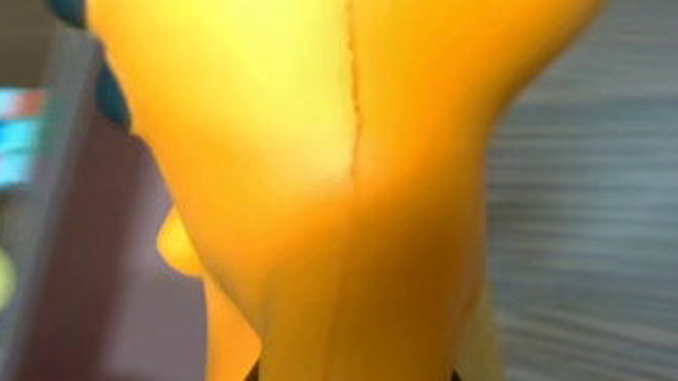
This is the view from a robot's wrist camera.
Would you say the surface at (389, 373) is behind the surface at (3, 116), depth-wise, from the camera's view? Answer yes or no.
No.
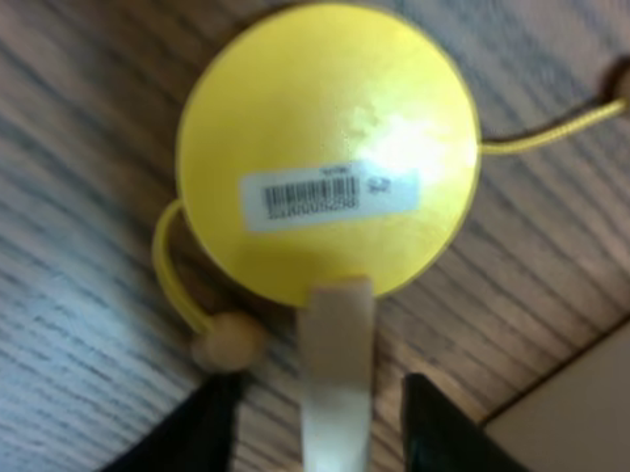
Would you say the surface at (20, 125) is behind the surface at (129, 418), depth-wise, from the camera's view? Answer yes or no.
No.
